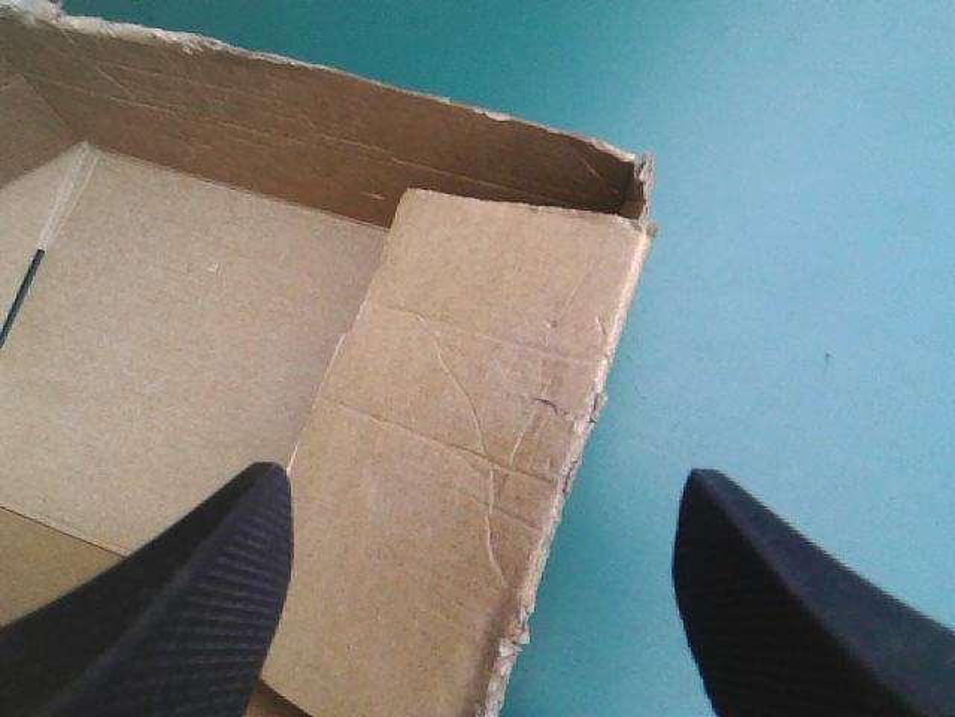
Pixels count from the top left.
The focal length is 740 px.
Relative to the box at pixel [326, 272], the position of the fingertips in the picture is lower.
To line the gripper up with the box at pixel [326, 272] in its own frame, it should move 2.8 inches left and 1.0 inches down.
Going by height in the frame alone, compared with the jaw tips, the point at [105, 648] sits lower.
